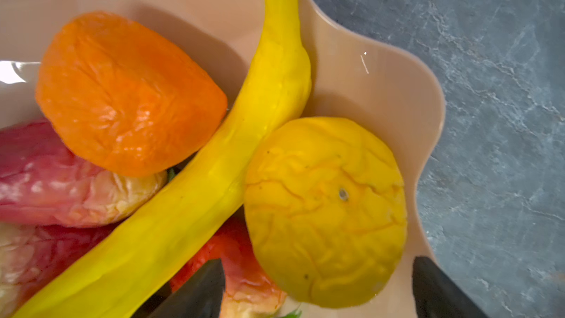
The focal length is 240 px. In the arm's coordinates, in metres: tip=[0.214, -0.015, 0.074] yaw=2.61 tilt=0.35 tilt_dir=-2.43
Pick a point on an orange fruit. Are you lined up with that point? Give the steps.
Orange fruit: at (125, 95)
Going straight down, the gripper lands at: (298, 204)
Offset right in the picture ≈ -0.062 m
Offset up in the picture ≈ 0.066 m
Picture right, in the arm's axes = (cos(yaw), sin(yaw)) = (cos(2.61), sin(2.61)) = (-0.862, 0.507)
Picture up, in the arm's axes = (-sin(yaw), cos(yaw)) = (-0.507, -0.862)
Move = offset right × picture right + offset up × picture up = -0.062 × (-0.862, 0.507) + 0.066 × (-0.507, -0.862) = (0.020, -0.088) m
Goal = tip + move = (0.214, -0.015) + (0.020, -0.088) = (0.234, -0.103) m
Distance to move = √(0.020² + (-0.088)²) = 0.090 m
Lined up (within 0.02 m)? 0.090 ≥ 0.02, so no
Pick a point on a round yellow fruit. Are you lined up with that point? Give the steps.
Round yellow fruit: at (325, 212)
Going straight down, the gripper lands at: (298, 204)
Offset right in the picture ≈ 0.005 m
Offset up in the picture ≈ 0.026 m (as if seen from straight overhead; perspective puts the point's pixel below the landing spot)
Picture right, in the arm's axes = (cos(yaw), sin(yaw)) = (cos(2.61), sin(2.61)) = (-0.862, 0.507)
Picture up, in the arm's axes = (-sin(yaw), cos(yaw)) = (-0.507, -0.862)
Move = offset right × picture right + offset up × picture up = 0.005 × (-0.862, 0.507) + 0.026 × (-0.507, -0.862) = (-0.017, -0.020) m
Goal = tip + move = (0.214, -0.015) + (-0.017, -0.020) = (0.197, -0.035) m
Distance to move = √((-0.017)² + (-0.020)²) = 0.026 m
Lined up (within 0.02 m)? 0.026 ≥ 0.02, so no
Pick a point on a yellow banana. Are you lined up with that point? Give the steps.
Yellow banana: at (227, 165)
Going straight down, the gripper lands at: (298, 204)
Offset right in the picture ≈ -0.034 m
Offset up in the picture ≈ 0.039 m
Picture right, in the arm's axes = (cos(yaw), sin(yaw)) = (cos(2.61), sin(2.61)) = (-0.862, 0.507)
Picture up, in the arm's axes = (-sin(yaw), cos(yaw)) = (-0.507, -0.862)
Move = offset right × picture right + offset up × picture up = -0.034 × (-0.862, 0.507) + 0.039 × (-0.507, -0.862) = (0.010, -0.051) m
Goal = tip + move = (0.214, -0.015) + (0.010, -0.051) = (0.224, -0.066) m
Distance to move = √(0.010² + (-0.051)²) = 0.052 m
Lined up (within 0.02 m)? 0.052 ≥ 0.02, so no
